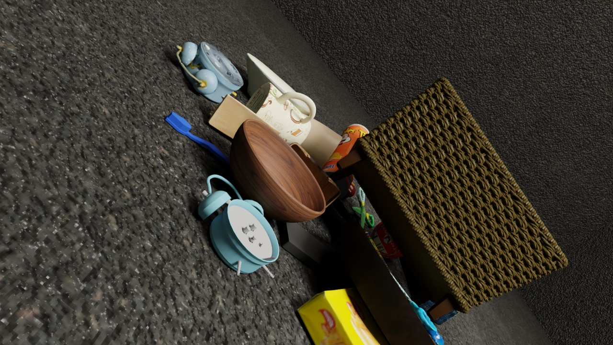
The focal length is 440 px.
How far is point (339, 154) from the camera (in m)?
0.852
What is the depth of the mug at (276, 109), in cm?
72.0
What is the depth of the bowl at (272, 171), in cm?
54.8
